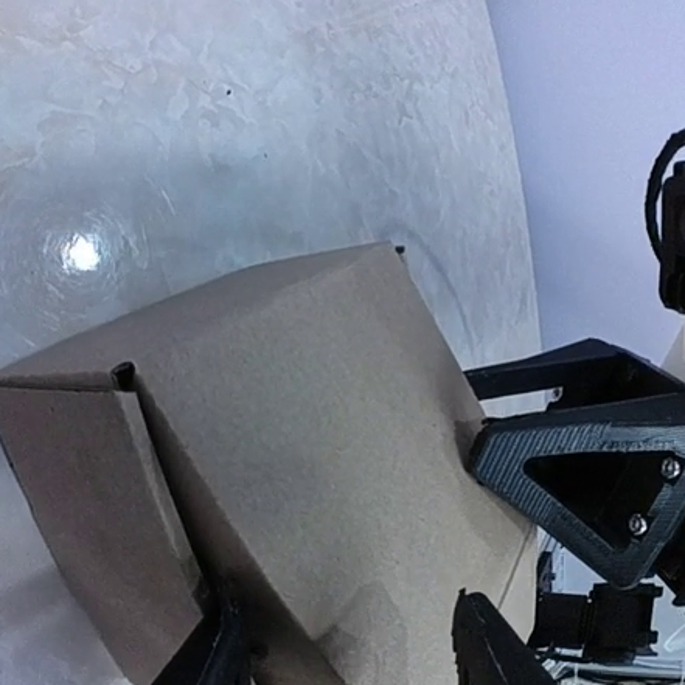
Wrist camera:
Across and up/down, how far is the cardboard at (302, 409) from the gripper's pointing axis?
Left: 0.9 centimeters / up: 2.8 centimeters
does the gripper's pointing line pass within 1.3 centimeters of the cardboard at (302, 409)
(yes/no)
No
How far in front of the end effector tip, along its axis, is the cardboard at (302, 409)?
3.0 centimeters
